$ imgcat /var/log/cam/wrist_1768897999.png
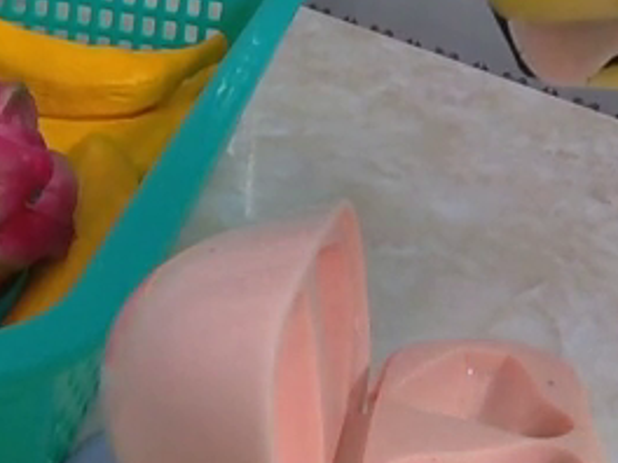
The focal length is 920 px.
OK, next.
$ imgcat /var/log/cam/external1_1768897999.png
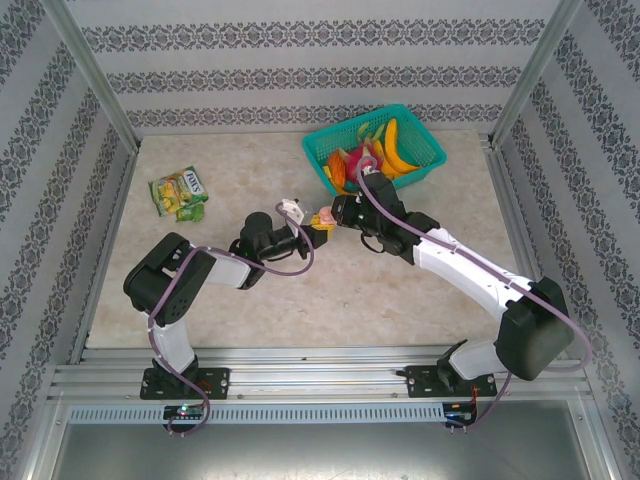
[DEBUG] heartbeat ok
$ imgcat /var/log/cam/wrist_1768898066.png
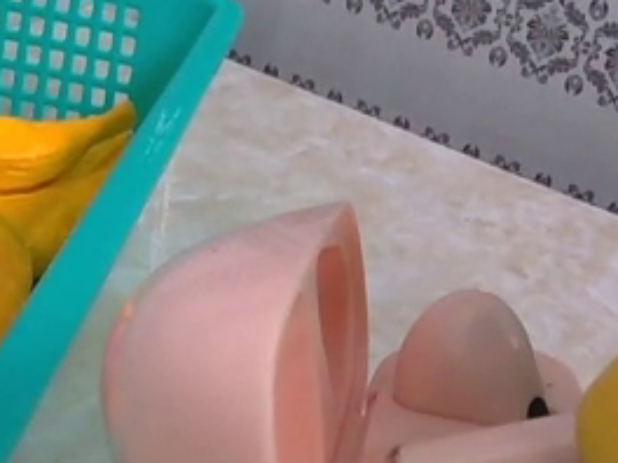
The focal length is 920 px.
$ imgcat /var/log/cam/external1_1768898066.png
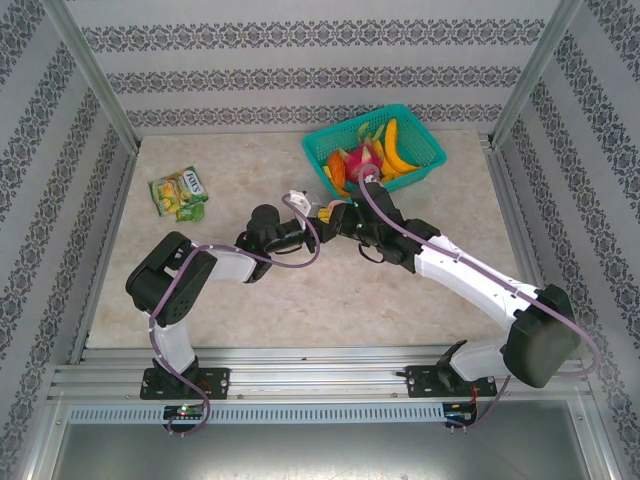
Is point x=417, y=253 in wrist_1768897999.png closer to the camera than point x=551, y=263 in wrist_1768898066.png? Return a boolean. True
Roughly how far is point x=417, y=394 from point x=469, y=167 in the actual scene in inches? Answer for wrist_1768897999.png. 16.2
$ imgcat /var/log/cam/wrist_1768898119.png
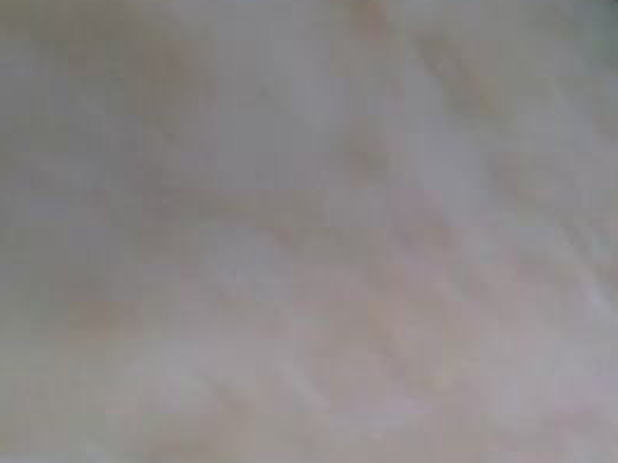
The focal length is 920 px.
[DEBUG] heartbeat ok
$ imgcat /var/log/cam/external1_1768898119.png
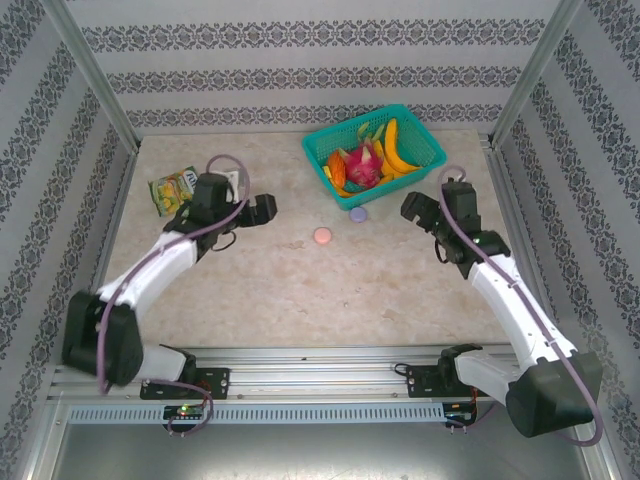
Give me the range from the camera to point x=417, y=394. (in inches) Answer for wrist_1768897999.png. 3.5
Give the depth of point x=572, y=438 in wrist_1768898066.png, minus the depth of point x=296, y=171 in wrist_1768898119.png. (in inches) -8.9
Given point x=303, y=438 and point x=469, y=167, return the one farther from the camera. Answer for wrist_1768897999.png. point x=469, y=167
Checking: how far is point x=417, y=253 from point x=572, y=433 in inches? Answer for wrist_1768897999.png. 13.3
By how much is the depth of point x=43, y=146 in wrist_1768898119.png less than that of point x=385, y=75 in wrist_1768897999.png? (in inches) 12.2
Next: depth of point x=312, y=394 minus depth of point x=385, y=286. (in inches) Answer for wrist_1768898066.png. -15.0
